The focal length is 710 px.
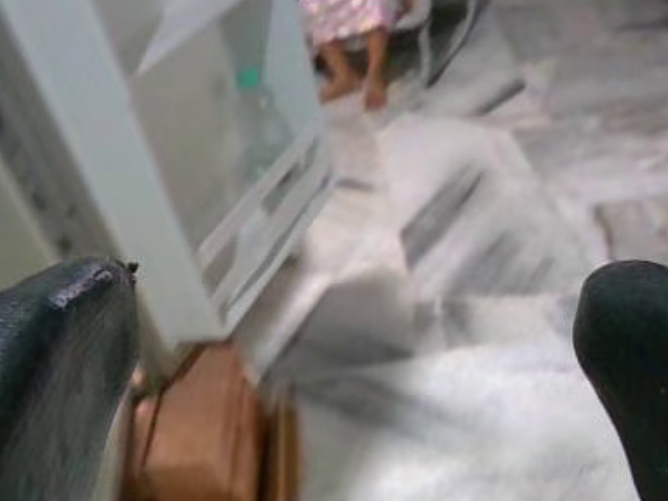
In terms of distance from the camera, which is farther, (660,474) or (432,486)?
(432,486)

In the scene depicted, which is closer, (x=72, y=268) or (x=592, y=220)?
(x=72, y=268)

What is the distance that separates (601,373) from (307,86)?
1017mm

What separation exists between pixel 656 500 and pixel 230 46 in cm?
102.8

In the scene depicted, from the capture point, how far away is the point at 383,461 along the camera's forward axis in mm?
993

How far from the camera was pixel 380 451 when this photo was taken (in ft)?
3.302

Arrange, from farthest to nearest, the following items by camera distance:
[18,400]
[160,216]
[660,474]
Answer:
[160,216] > [660,474] > [18,400]

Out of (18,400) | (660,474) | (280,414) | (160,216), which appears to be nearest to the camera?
(18,400)

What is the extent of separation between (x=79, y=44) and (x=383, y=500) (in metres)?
0.675

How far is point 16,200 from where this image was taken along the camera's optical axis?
66.2 cm

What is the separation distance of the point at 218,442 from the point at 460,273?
23.12 inches

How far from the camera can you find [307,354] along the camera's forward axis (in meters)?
1.172

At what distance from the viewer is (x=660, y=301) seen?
0.088 meters

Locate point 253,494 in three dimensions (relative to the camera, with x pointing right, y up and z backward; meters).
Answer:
(-0.104, -0.312, -0.898)

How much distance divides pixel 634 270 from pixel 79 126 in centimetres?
66.5

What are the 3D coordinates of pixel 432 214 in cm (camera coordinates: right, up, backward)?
(19.1, 6.9, -140.7)

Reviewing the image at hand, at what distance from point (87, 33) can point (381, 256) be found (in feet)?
2.554

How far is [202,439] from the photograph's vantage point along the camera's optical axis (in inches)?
33.08

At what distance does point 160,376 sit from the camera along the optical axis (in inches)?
35.20

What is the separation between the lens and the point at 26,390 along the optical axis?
65 millimetres

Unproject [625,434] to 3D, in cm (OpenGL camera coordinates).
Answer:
(3.8, -2.4, -9.4)

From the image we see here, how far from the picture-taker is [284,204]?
1022mm

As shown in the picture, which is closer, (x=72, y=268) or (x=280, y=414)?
(x=72, y=268)
